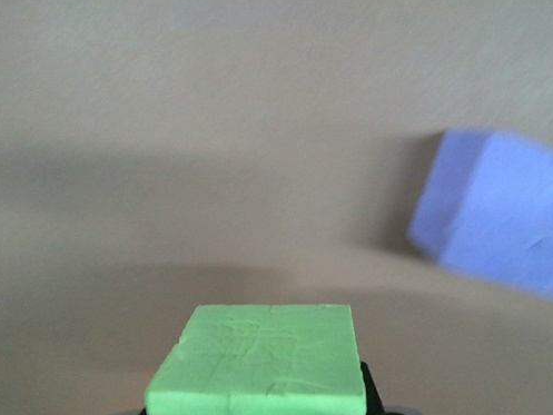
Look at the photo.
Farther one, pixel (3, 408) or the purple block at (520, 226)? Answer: pixel (3, 408)
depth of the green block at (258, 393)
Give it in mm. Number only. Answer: 106
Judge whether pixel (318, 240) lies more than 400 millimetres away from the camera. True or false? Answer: False.
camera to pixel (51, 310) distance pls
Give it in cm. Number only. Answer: 26.4
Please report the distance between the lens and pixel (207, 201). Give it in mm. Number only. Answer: 243
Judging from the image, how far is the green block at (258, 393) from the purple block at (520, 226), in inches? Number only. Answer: 5.1
